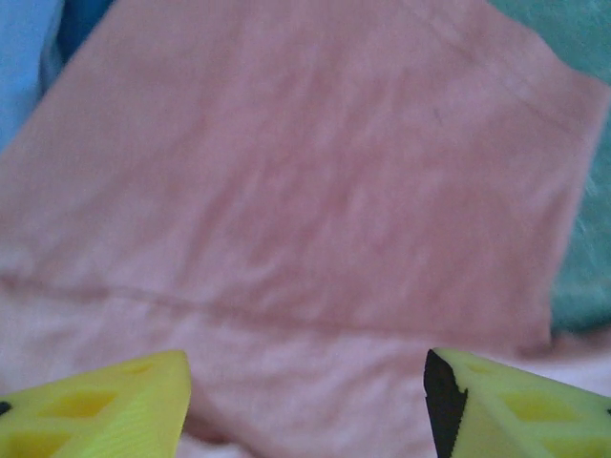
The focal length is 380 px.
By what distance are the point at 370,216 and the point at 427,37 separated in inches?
2.91

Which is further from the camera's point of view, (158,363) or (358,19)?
(358,19)

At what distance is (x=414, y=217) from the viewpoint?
0.527ft

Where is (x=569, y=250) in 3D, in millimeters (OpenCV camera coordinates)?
(122, 9, 169)

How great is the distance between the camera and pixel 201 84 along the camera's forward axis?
144 millimetres

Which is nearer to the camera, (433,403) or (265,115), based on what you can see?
(433,403)

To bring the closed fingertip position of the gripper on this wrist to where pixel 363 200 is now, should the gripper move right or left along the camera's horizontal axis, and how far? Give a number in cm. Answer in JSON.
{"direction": "right", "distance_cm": 2.5}

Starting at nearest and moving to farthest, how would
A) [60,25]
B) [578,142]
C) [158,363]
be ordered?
1. [158,363]
2. [60,25]
3. [578,142]

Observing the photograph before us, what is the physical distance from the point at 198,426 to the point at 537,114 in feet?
0.66

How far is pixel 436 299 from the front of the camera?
0.554ft

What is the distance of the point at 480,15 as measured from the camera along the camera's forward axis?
5.78 inches

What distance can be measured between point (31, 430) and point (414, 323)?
0.479ft

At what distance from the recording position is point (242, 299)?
0.531 ft

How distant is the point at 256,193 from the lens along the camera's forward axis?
0.15 meters

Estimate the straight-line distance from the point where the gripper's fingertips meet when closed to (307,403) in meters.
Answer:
0.09

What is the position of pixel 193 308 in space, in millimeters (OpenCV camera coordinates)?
(-46, 34, 161)

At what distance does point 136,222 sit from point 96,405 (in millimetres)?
92

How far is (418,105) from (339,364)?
0.12 metres

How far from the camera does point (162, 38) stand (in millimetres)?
140

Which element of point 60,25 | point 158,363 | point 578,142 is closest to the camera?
point 158,363

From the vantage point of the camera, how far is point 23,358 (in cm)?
16.0

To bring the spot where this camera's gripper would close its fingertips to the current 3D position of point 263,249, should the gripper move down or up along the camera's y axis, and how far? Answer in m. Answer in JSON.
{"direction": "up", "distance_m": 0.026}

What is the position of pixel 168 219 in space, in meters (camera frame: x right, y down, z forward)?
(-0.054, -0.004, 0.153)

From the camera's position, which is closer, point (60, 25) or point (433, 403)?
point (433, 403)

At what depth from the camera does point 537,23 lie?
0.489ft

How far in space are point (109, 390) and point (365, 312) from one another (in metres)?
0.12

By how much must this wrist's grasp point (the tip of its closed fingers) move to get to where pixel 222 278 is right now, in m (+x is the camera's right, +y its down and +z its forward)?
(-0.034, -0.014, 0.066)
